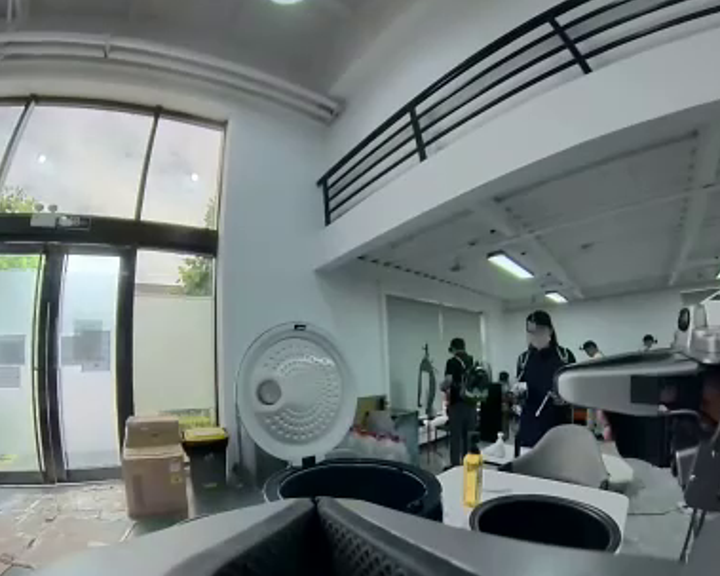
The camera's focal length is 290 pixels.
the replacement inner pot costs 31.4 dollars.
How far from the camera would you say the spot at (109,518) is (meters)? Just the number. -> 1.33
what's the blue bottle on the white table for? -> the bottle on the white table is actually yellow, and it's not clear what it's for.
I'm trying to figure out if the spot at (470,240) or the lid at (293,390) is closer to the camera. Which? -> lid at (293,390)
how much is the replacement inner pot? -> it costs 31.4 dollars.
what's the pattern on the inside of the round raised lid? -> rings of small dots
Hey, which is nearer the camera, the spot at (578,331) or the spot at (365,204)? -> spot at (365,204)
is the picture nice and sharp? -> not really, it's a bit soft and fine details like the people in the back are blurry.
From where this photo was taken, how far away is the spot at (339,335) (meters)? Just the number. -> 4.40
